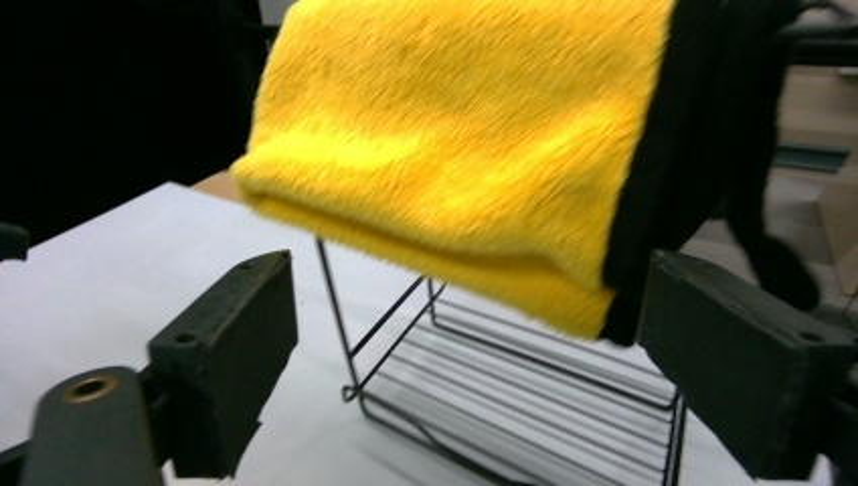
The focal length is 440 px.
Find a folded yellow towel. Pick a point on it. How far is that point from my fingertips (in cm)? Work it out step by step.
Where the fingertips would meet: at (462, 268), depth: about 11.2 cm
Folded yellow towel: at (456, 152), depth: about 14.6 cm
Forward = object depth - fingertip depth = 14.6 - 11.2 = 3.4 cm
Right of the fingertips: about 0.1 cm
Down from the fingertips: about -3.6 cm
Total distance = sqrt(forward^2 + right^2 + down^2) = sqrt(3.4^2 + 0.1^2 + (-3.6)^2) = 5.0 cm
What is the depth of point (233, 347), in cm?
7.1
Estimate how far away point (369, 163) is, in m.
0.154
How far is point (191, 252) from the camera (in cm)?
52.5
